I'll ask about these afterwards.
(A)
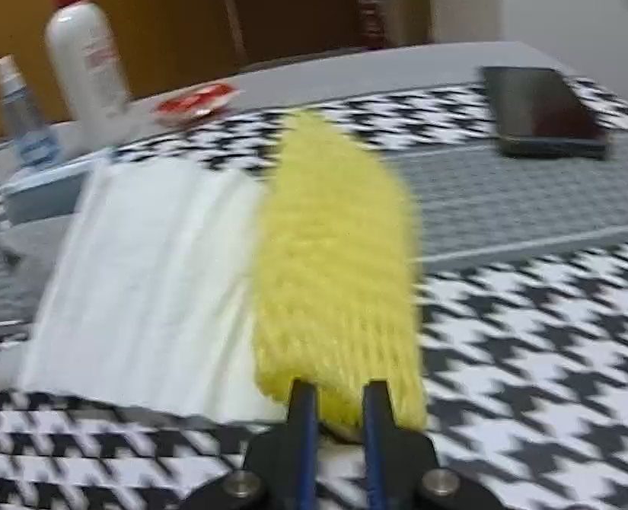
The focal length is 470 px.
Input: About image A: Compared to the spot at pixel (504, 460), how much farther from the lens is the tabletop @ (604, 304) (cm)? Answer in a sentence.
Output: The distance from the camera to the tabletop @ (604, 304) minus the distance to the spot at pixel (504, 460) comes out to 3.9 cm.
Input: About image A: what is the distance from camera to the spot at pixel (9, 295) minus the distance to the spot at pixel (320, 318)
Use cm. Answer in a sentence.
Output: The spot at pixel (9, 295) is farther from the camera than the spot at pixel (320, 318) by 11.0 cm.
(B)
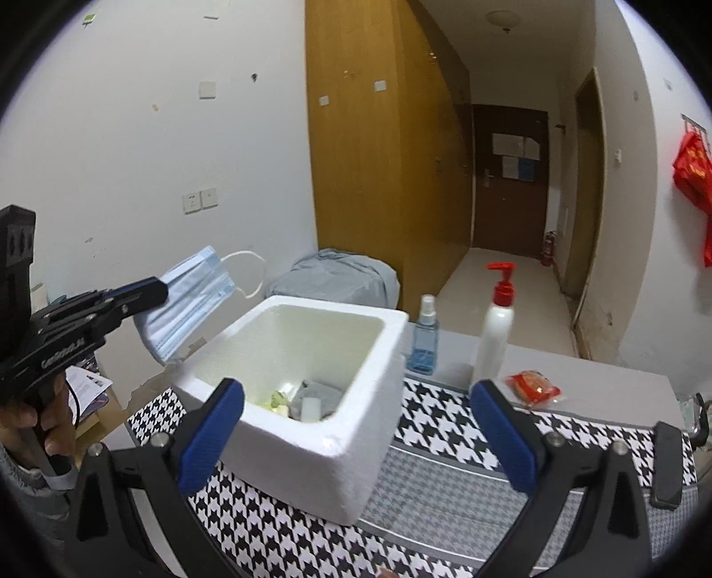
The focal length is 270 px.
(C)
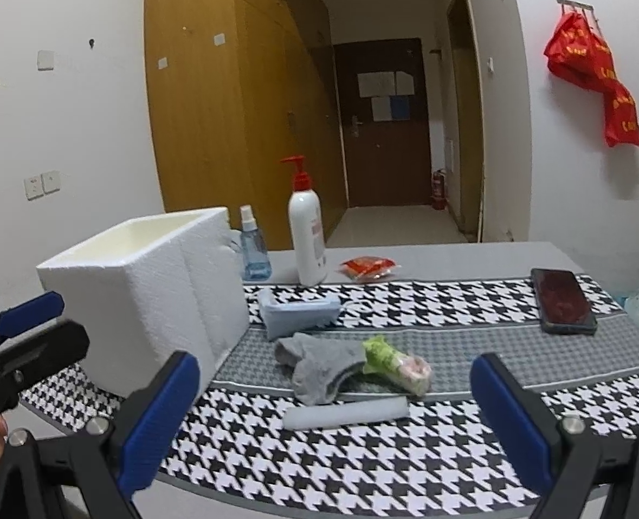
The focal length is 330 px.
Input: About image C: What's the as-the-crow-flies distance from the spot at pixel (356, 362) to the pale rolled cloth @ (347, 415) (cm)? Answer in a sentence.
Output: Measured point to point, the spot at pixel (356, 362) and the pale rolled cloth @ (347, 415) are 5.1 cm apart.
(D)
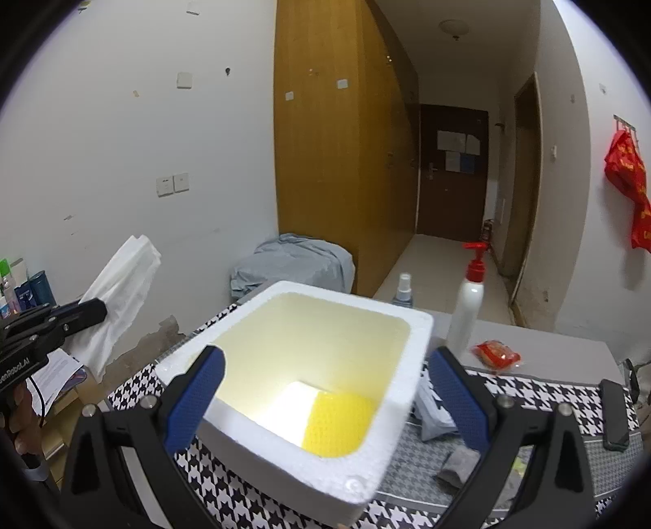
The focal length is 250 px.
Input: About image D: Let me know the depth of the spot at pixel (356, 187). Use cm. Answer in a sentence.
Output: The distance between the lens and the spot at pixel (356, 187) is 133.9 cm.
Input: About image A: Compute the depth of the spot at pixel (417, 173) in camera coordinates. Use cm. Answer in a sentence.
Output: The depth of the spot at pixel (417, 173) is 26.7 cm.
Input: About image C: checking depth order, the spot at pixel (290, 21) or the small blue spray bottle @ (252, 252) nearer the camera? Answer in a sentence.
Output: Of the spot at pixel (290, 21) and the small blue spray bottle @ (252, 252), the lower depth value goes to the small blue spray bottle @ (252, 252).
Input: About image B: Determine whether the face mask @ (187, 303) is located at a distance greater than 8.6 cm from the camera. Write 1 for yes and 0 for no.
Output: 1
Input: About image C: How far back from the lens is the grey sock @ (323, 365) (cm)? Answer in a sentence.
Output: The camera depth at the grey sock @ (323, 365) is 30.3 cm.
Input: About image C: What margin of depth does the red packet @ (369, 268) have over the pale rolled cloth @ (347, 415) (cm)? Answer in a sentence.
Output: Along the viewing axis, the red packet @ (369, 268) lies beyond the pale rolled cloth @ (347, 415) by 24.3 cm.
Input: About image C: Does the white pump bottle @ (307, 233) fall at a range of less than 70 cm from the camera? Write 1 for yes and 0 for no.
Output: 1
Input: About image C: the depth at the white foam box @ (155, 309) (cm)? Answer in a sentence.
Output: The z-distance from the camera to the white foam box @ (155, 309) is 25.3 cm.
